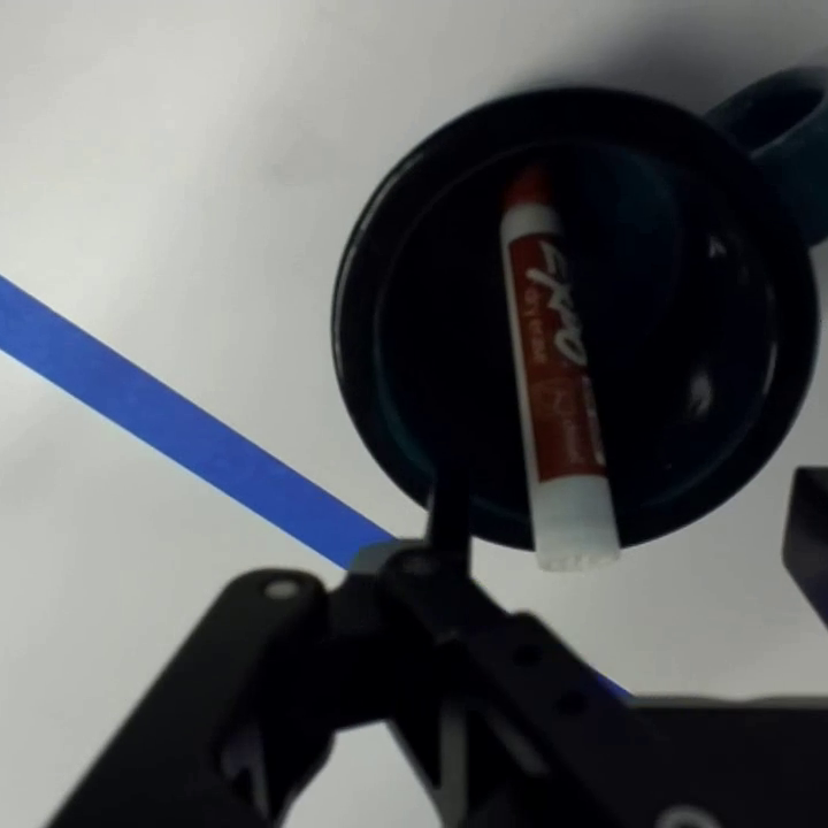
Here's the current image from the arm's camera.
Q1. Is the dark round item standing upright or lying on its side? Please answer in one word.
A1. Upright

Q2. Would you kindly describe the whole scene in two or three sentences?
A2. A dark mug with a handle sits on a white surface, and a white marker with a red label leans inside it. A strip of blue tape runs diagonally across the surface. Black gripper parts fill the lower part of the view.

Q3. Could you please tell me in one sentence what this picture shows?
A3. A red-labelled Expo dry erase marker rests in a dark mug on a white surface, with a black gripper in the foreground.

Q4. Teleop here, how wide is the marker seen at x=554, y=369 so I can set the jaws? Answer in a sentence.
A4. I'd put it at 1.7 centimetres.

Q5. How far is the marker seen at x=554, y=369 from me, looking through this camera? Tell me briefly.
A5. 19.5 centimetres or so.

